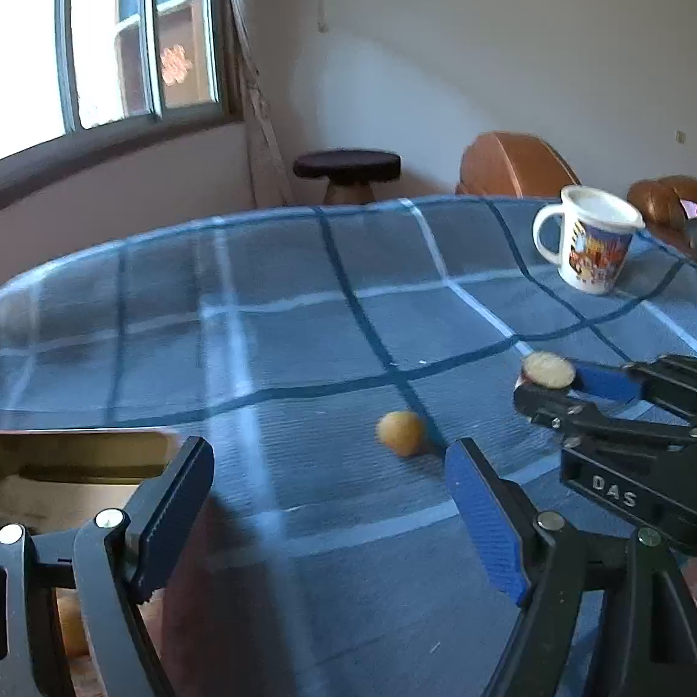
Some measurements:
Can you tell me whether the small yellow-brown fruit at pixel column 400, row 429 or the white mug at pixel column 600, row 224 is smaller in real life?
The small yellow-brown fruit.
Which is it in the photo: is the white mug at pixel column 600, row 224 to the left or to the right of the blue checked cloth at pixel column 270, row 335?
Right.
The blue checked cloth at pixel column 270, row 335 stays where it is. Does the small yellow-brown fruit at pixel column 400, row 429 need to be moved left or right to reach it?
Left.
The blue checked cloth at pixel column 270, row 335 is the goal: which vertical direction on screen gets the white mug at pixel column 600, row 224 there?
Down.
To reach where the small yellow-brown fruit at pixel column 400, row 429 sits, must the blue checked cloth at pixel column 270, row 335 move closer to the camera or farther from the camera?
Closer.
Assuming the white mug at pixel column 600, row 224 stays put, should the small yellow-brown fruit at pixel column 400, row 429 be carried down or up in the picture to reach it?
Up.
